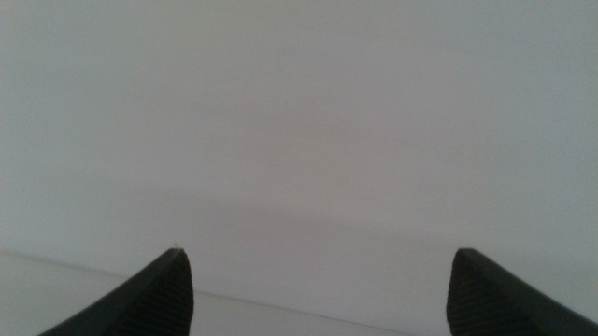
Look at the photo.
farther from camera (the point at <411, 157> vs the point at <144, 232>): point at <144, 232>
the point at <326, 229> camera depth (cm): 58.9
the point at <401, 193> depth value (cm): 55.3
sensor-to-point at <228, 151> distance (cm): 56.1
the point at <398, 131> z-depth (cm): 52.3
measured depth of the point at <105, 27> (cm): 51.7
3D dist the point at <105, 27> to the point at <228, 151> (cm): 21.1
